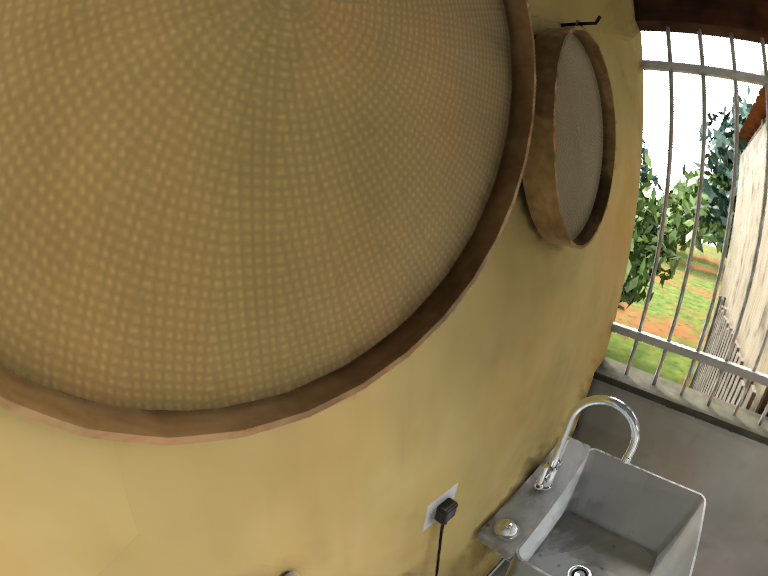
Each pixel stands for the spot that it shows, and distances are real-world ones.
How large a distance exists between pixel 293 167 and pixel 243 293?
74 mm

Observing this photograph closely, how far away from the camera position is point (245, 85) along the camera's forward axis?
6.11 inches

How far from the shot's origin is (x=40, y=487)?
13.5cm

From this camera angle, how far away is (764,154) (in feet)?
4.206

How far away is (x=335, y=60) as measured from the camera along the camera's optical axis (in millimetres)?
184

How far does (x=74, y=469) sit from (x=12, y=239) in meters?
0.156

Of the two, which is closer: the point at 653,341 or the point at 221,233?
the point at 221,233

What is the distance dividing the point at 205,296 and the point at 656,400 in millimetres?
1442

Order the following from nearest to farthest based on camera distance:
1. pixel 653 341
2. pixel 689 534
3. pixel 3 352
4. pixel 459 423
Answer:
pixel 3 352
pixel 459 423
pixel 689 534
pixel 653 341

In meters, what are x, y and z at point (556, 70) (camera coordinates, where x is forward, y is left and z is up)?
(0.326, -0.194, 0.244)

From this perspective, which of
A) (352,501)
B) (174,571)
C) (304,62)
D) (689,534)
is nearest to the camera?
(304,62)

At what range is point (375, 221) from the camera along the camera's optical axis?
239 mm

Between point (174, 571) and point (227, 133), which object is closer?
point (227, 133)

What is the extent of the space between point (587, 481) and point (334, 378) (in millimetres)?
1283

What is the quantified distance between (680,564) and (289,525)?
1124 mm

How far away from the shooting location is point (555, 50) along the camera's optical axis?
1.082ft

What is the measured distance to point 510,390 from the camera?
58.3cm

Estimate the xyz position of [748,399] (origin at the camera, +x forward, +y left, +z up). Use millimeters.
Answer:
(859, -1426, -436)

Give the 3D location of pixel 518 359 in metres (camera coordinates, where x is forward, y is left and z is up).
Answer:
(0.567, -0.223, -0.118)

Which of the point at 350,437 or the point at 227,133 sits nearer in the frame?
the point at 227,133

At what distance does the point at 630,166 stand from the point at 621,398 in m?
0.844

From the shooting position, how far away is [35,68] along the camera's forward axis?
0.270ft

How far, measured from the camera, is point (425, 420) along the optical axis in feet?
1.355
